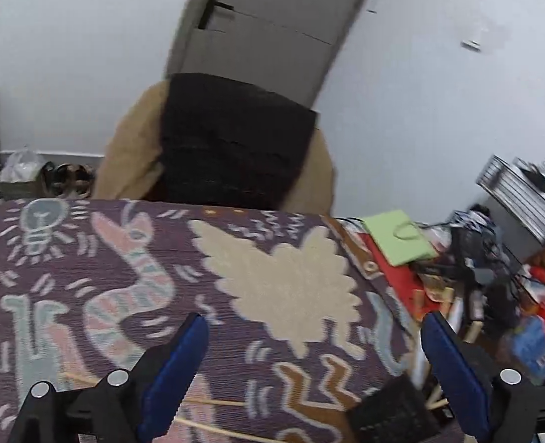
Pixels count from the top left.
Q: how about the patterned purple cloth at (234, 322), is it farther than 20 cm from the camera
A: Yes.
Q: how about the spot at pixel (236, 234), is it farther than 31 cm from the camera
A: Yes.
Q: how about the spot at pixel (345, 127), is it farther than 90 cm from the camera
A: Yes.
